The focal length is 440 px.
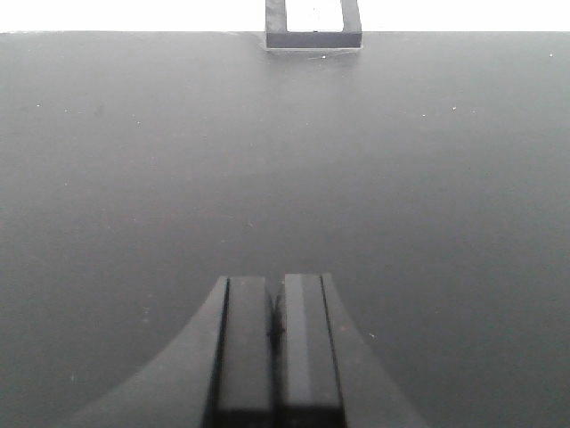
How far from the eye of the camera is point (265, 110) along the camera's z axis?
20.08 inches

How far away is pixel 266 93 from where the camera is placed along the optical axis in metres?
0.55

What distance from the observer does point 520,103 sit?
1.752 feet

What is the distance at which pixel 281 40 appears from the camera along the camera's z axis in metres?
0.68

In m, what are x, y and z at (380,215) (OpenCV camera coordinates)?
(0.086, 0.016, 0.357)

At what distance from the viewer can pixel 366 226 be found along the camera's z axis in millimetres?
346

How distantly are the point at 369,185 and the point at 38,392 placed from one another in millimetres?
285

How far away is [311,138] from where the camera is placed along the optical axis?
1.500ft

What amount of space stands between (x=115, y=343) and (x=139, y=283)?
0.05 metres

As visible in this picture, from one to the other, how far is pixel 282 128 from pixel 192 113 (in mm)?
108

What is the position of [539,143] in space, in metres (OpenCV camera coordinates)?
(0.273, -0.054, 0.458)

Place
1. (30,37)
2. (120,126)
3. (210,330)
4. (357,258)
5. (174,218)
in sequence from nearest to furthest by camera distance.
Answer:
1. (210,330)
2. (357,258)
3. (174,218)
4. (120,126)
5. (30,37)

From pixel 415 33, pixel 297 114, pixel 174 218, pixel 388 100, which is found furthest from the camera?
pixel 415 33

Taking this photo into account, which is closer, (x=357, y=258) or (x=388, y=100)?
(x=357, y=258)

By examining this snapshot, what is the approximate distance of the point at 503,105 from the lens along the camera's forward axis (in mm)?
531

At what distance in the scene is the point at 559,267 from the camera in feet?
1.03

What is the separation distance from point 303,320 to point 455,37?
0.77 metres

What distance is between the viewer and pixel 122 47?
2.207 feet

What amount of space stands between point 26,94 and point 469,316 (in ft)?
1.75

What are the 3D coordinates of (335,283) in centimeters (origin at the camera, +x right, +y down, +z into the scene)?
(4.1, 5.9, 29.6)

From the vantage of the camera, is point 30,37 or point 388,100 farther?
point 30,37

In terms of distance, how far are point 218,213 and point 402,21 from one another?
583 millimetres
